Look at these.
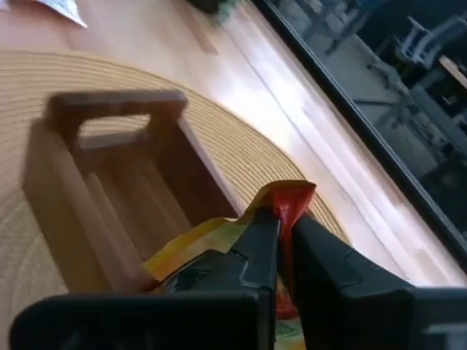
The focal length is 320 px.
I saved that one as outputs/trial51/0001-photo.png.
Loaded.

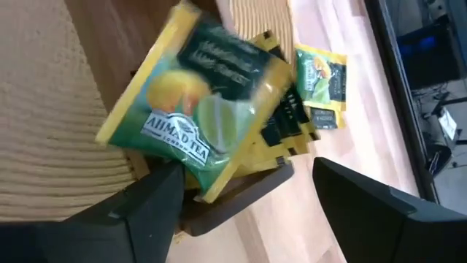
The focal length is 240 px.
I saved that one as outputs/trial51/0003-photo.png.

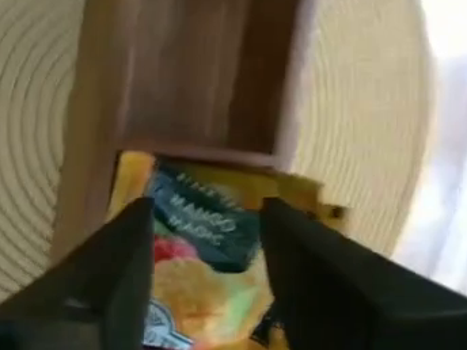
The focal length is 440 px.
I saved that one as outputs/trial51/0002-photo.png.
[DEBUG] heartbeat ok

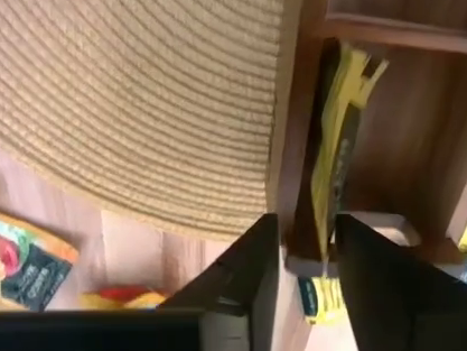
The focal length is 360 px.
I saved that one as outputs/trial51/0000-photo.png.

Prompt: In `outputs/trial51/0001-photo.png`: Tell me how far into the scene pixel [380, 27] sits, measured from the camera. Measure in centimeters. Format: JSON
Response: {"estimate_cm": 315.0}

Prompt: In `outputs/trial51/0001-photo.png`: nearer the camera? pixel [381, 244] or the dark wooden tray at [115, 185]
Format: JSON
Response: {"estimate": "dark wooden tray at [115, 185]"}

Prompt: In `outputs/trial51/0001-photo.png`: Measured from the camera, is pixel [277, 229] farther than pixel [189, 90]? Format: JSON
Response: {"estimate": false}

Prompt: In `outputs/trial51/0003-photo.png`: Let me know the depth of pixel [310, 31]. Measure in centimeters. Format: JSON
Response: {"estimate_cm": 27.7}

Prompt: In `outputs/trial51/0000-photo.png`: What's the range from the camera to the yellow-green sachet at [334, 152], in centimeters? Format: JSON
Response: {"estimate_cm": 10.6}

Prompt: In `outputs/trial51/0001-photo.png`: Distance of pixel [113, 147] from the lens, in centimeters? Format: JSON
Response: {"estimate_cm": 18.9}

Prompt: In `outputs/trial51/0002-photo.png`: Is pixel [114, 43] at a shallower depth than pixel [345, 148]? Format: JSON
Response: {"estimate": true}

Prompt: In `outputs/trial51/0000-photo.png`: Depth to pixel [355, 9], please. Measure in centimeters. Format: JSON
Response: {"estimate_cm": 13.4}

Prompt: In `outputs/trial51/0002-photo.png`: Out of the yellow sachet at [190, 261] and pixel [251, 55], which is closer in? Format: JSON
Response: {"estimate": "yellow sachet at [190, 261]"}

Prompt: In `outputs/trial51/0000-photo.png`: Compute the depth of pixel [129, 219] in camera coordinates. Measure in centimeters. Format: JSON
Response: {"estimate_cm": 20.1}

